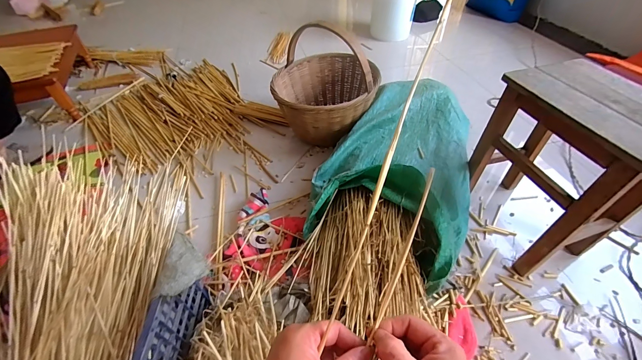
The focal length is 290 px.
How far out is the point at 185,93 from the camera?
1.518 metres

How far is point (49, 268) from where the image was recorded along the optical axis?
1.732 ft

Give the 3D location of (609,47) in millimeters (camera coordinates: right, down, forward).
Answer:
(1796, -826, 1818)

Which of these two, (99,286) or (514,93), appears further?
(514,93)

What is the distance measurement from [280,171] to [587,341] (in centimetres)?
100.7

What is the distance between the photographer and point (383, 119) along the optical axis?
3.445 ft

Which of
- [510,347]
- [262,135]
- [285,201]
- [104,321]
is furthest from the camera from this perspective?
[262,135]

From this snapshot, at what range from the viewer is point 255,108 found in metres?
1.414

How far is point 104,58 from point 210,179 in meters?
1.406

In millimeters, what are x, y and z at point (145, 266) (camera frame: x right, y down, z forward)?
(-358, 177, 596)

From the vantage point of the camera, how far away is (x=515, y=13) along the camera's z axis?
2052 millimetres

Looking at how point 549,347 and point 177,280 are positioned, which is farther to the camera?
point 549,347

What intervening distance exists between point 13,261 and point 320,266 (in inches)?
24.49

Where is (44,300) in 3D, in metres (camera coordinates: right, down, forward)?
(-0.484, 0.211, 0.512)

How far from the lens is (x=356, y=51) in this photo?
37.91 inches

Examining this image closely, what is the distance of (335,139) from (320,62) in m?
0.399

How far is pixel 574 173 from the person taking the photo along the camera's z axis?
1083 mm

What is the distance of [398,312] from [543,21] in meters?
2.559

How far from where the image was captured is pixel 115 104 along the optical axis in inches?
59.69

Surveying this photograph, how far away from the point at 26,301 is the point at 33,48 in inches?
61.11

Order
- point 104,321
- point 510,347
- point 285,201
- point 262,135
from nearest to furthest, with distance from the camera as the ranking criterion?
1. point 104,321
2. point 510,347
3. point 285,201
4. point 262,135

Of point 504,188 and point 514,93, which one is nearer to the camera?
point 514,93

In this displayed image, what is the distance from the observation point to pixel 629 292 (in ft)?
2.575
